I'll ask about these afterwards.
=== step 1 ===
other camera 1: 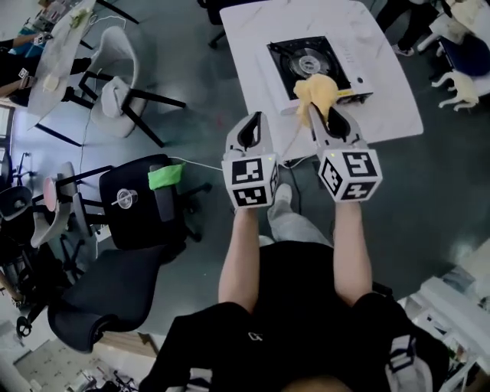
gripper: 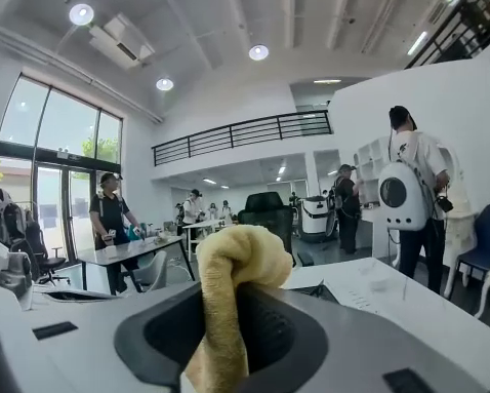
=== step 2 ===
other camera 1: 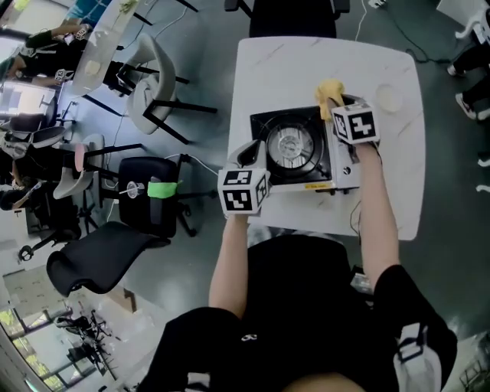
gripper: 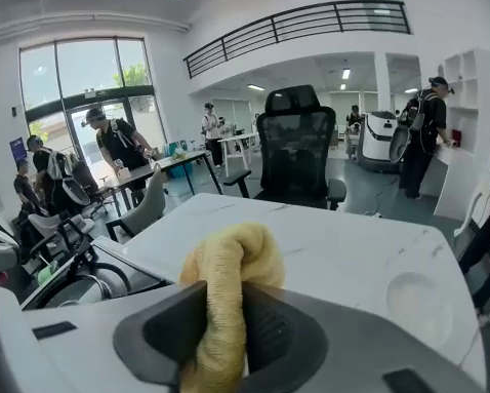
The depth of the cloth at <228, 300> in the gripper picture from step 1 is 8 centimeters.
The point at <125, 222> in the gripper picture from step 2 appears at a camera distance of 70 centimeters.
